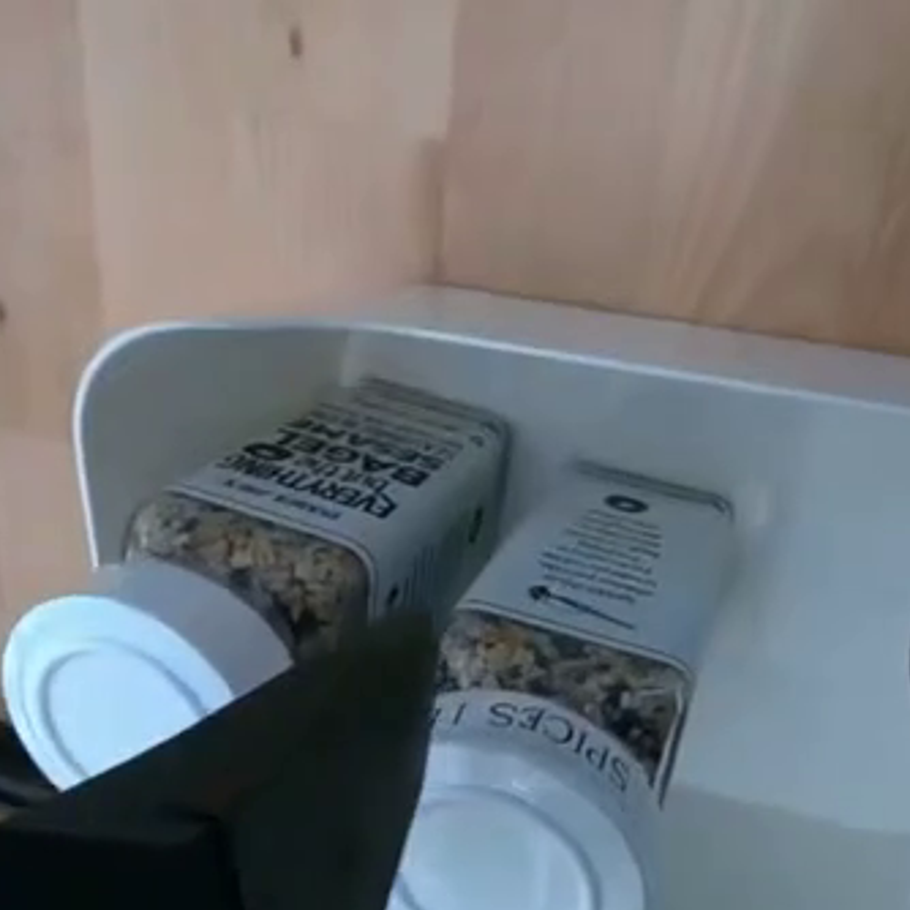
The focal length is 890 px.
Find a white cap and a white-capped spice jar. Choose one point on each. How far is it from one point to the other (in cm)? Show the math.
White cap: at (137, 652), depth: about 12.1 cm
White-capped spice jar: at (325, 529), depth: about 14.8 cm
Difference across the image: about 2.4 cm
Depth difference = 14.8 - 12.1 = 2.7 cm
Total distance = sqrt(difference across the image^2 + depth difference^2) = sqrt(2.4^2 + 2.7^2) = 3.6 cm
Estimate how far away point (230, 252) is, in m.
0.215
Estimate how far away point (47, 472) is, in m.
0.254
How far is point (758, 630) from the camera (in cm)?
22.0
